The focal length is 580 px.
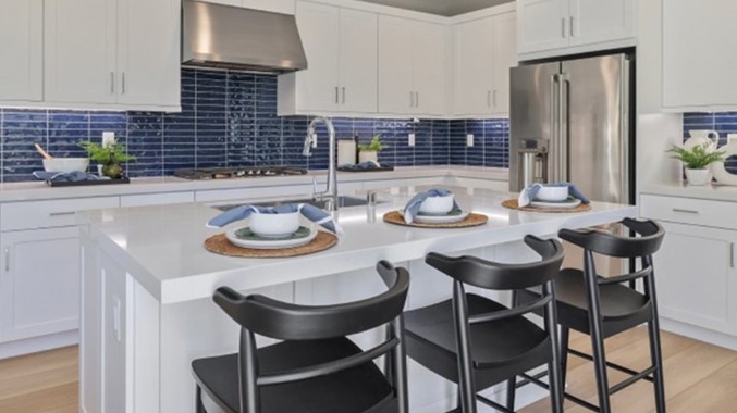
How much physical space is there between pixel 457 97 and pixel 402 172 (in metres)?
0.98

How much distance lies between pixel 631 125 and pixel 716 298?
113 cm

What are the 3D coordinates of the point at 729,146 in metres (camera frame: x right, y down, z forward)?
(2.18, -0.37, 3.45)

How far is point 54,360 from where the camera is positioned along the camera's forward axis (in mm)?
3148

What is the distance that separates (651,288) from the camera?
2.11m

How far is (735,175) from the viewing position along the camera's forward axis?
11.5 feet

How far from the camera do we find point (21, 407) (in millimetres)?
2594

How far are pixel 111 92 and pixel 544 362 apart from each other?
9.95 ft

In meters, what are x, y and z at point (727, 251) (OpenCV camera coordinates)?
(2.00, 0.25, 3.19)

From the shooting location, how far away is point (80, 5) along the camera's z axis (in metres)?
3.43

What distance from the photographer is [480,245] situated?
1.79 m

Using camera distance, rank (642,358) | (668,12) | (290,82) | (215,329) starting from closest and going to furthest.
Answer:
(215,329)
(642,358)
(668,12)
(290,82)

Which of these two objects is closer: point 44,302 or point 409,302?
point 409,302

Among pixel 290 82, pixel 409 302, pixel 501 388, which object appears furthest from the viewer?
pixel 290 82

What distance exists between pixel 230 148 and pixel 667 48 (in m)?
3.11

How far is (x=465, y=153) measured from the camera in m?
5.60

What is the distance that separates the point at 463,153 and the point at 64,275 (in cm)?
363

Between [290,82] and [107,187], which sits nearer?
[107,187]

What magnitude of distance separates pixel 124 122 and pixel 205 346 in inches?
106

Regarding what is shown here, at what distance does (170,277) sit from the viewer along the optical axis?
124 centimetres

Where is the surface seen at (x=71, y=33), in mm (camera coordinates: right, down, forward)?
(-1751, -1025, 3420)

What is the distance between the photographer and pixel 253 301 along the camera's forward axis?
116 cm

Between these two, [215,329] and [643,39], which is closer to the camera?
[215,329]
